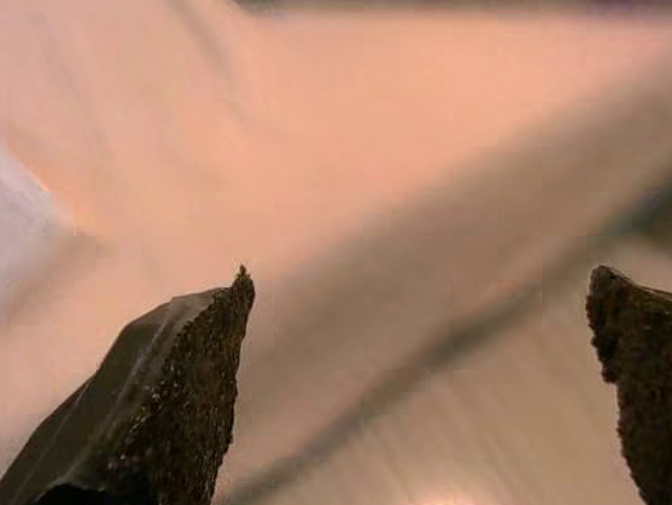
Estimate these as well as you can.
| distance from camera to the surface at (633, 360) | 90 millimetres. |
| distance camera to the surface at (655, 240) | 918 millimetres. |
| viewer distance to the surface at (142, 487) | 64 millimetres. |
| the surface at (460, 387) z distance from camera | 843 millimetres. |
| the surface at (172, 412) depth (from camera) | 72 millimetres. |
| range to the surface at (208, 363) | 88 millimetres. |
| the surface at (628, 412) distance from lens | 91 millimetres. |
